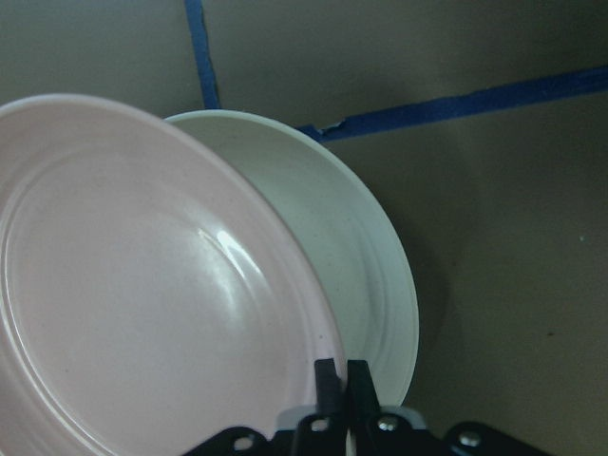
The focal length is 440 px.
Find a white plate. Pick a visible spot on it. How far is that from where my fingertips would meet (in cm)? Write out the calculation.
Where the fingertips would meet: at (340, 387), depth ≈ 16.0 cm
White plate: at (345, 233), depth ≈ 21.6 cm
Ahead = object depth - fingertip depth = 21.6 - 16.0 = 5.6 cm
Right of the fingertips ≈ 0.7 cm
Down from the fingertips ≈ -5.6 cm
Total distance = √(ahead² + right² + down²) = √(5.6² + 0.7² + (-5.6)²) = 8.0 cm
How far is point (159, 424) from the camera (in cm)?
19.6
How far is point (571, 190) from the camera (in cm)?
18.7
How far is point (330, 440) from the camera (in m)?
0.11
